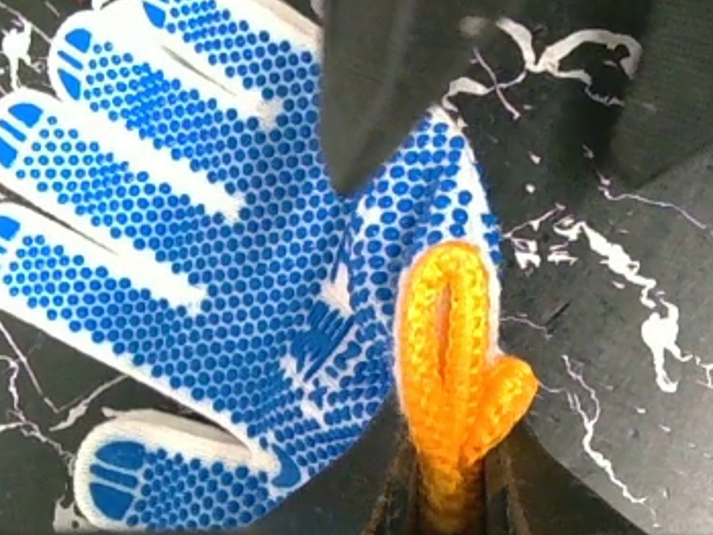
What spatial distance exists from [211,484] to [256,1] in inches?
5.19

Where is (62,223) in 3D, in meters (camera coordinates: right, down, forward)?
(-0.082, -0.012, 0.238)

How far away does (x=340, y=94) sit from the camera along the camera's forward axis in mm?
125

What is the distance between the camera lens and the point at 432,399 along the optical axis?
0.12 m

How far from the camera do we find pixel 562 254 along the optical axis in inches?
8.31

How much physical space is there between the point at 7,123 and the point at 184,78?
0.183 ft

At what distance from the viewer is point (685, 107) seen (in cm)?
16.4

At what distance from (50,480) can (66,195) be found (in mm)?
83

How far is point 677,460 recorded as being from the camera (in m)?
0.20

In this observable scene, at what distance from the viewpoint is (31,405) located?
247mm

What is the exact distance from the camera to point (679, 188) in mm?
205

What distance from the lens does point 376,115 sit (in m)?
0.12

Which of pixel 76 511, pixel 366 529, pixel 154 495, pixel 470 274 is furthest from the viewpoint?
pixel 76 511

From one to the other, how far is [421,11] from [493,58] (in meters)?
0.13

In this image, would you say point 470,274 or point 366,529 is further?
point 470,274

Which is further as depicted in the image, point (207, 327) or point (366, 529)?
point (207, 327)

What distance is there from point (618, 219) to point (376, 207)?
6.9cm

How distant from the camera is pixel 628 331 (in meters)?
0.20

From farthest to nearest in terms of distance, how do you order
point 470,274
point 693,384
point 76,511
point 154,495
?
point 76,511, point 154,495, point 693,384, point 470,274

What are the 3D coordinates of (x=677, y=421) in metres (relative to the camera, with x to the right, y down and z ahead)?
(0.083, 0.040, 0.198)

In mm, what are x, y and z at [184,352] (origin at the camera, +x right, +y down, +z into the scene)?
(-46, 23, 225)

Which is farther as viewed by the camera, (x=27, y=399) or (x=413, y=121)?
(x=27, y=399)

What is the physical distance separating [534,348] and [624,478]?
41 mm
